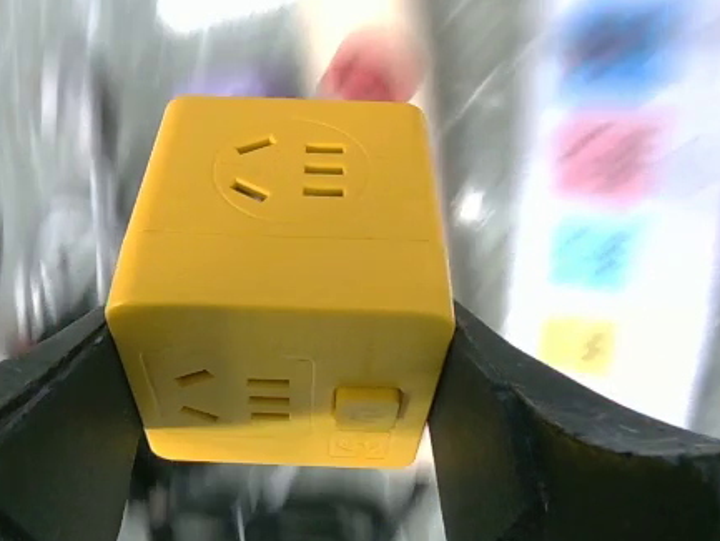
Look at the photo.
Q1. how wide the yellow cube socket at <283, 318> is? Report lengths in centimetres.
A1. Around 5.7 centimetres, I'd say.

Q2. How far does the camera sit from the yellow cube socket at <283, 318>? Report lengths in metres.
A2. The camera is 0.107 metres from the yellow cube socket at <283, 318>.

